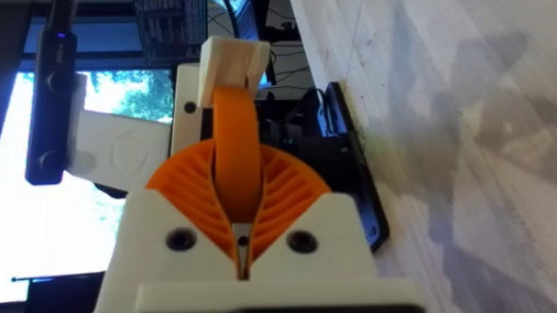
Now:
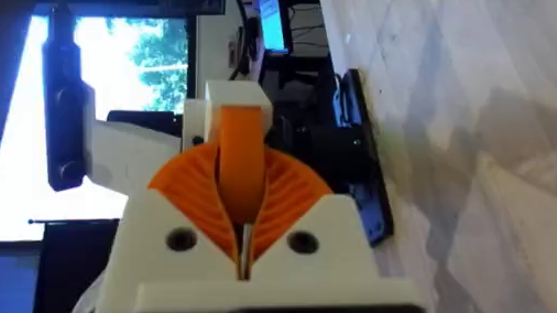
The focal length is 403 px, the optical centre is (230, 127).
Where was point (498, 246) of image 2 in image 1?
[493, 221]
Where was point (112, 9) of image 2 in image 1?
[97, 62]
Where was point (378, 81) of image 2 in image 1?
[358, 87]
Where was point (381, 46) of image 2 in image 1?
[359, 54]
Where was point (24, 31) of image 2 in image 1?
[10, 86]
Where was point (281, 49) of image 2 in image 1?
[264, 83]
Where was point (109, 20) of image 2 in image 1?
[95, 78]
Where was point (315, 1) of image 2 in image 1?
[294, 36]
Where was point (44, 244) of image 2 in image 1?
[28, 304]
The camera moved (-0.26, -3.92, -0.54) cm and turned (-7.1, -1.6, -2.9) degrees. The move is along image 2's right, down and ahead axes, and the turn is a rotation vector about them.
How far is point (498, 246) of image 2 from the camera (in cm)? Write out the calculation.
In image 1: (493, 221)
Lens distortion: small
With the camera's turn undone = (493, 221) rotated by (7.1, 1.6, 2.9) degrees = (499, 184)
Shift in y = 184 - 246 = -62 px
Pixels from centre = 184 - 127 = 57 px
Depth = (focal length * move down - pixels from centre * move ahead) / shift = (403 * (-3.92) - 57 * (-0.54)) / (-62) = (-1579.76 - (-30.78)) / (-62) = -1548.98 / (-62) = 25.0 cm
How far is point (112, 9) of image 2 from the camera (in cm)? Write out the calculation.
In image 1: (97, 62)
Lens distortion: small
With the camera's turn undone = (97, 62) rotated by (7.1, 1.6, 2.9) degrees = (110, 4)
Shift in y = 4 - 9 = -5 px, too small to triangulate
Depth: about 318.4 cm
